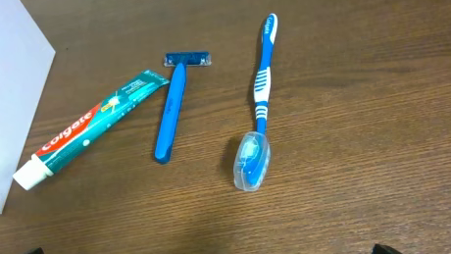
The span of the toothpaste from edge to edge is 0.8in.
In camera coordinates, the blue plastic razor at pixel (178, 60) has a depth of 11.6in.
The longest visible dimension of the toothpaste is 5.6in.
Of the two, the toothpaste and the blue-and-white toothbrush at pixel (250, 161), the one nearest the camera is the blue-and-white toothbrush.
